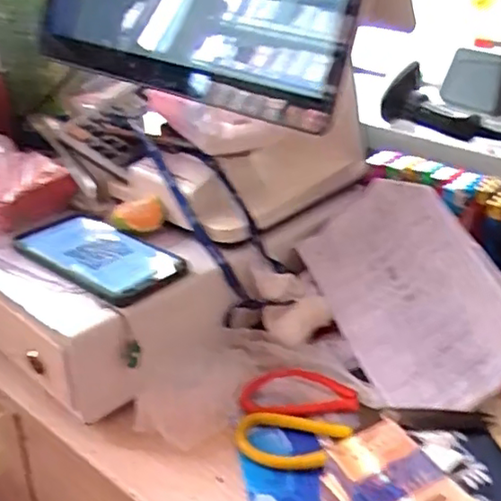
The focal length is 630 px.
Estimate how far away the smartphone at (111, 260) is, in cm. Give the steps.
Opposite edges: (13, 241), (187, 270)
Real span parallel to the image plane ~ 14.9 cm
Span in the image = sqrt((187 - 13)**2 + (270 - 241)**2) = 176 px
Distance = focal length * real span / span in the image = 630 * 14.9 / 176 = 53.3 cm
